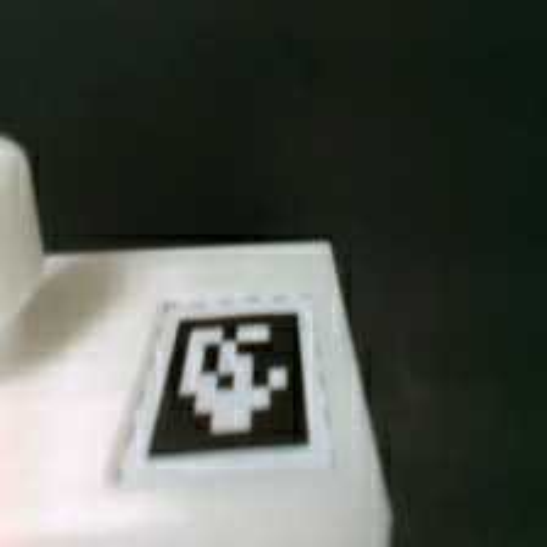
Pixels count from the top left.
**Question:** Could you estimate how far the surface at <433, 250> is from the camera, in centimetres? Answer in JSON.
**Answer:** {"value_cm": 13.9}

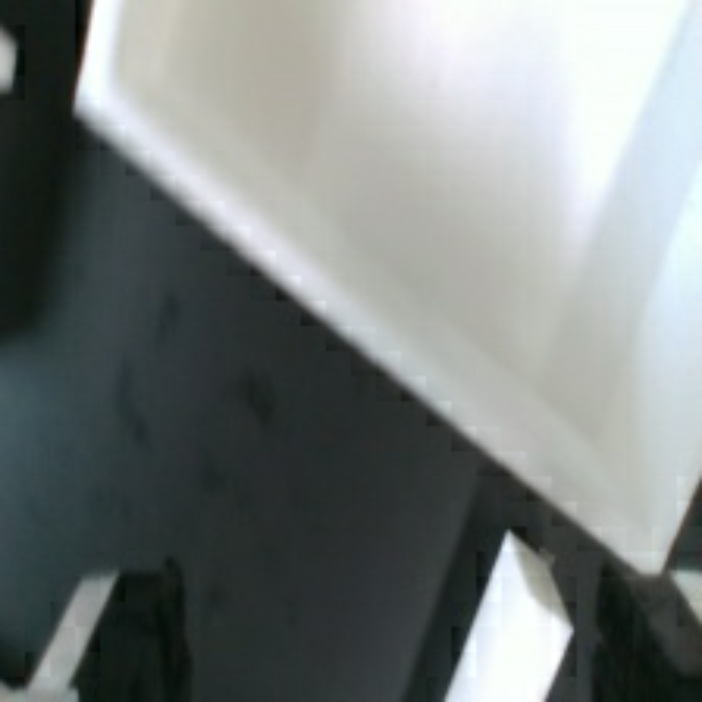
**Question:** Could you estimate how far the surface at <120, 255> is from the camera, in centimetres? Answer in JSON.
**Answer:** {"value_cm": 20.9}

